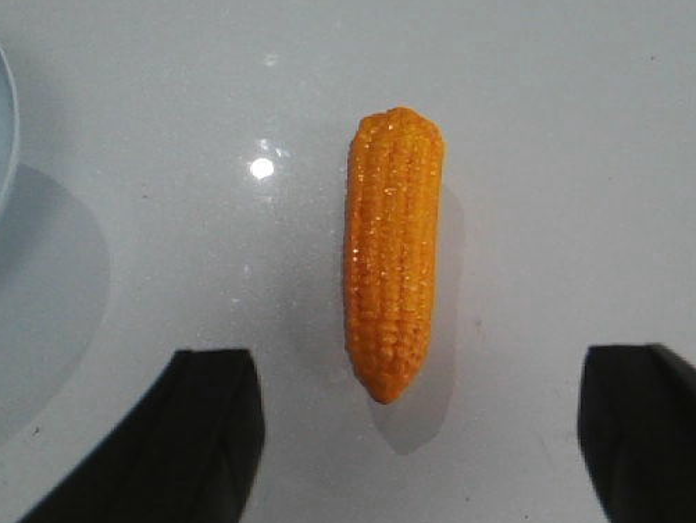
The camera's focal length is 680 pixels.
Q1. From the image, estimate how long the corn really is. Give it in cm. Reply in plain English.
A1. Estimated 13.4 centimeters.

Q2. Determine the physical width of the corn. Give it in cm. Reply in plain English.
A2. My estimate is 3.9 centimeters.

Q3. What's the camera's distance to the corn? Give it in cm. Reply in plain English.
A3. Approximately 31.3 centimeters.

